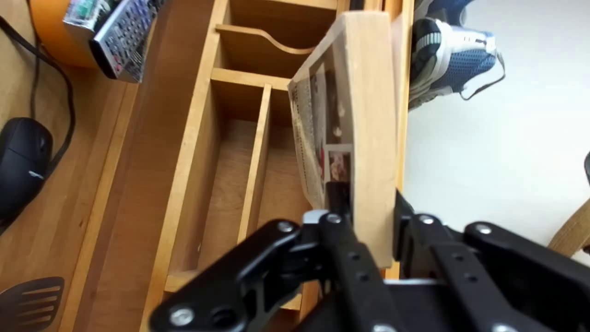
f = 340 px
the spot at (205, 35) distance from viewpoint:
61.7 centimeters
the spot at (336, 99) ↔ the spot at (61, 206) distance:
43.1 centimeters
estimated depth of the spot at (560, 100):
67.4 centimeters
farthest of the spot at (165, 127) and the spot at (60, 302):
the spot at (165, 127)
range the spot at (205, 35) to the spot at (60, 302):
46.9 centimeters
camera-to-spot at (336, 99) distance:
15.7 centimeters
